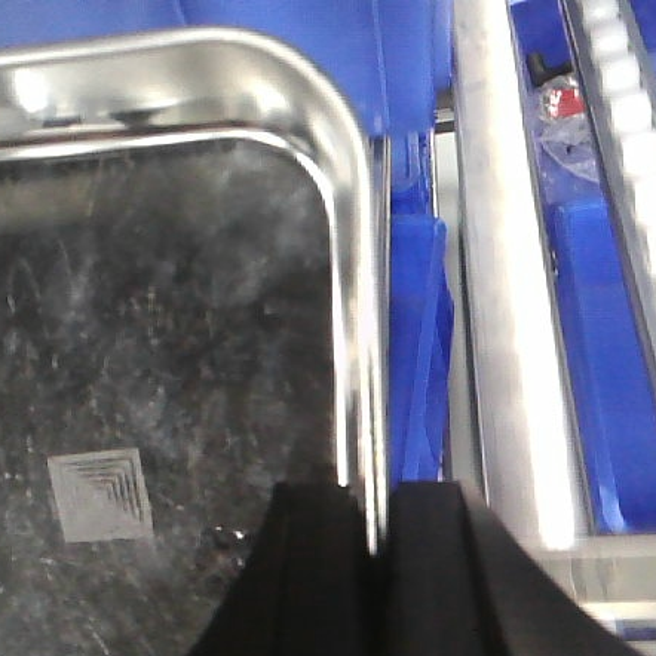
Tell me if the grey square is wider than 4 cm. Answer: No
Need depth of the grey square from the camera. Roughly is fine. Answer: 15 cm
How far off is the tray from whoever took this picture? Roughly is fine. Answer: 16 cm
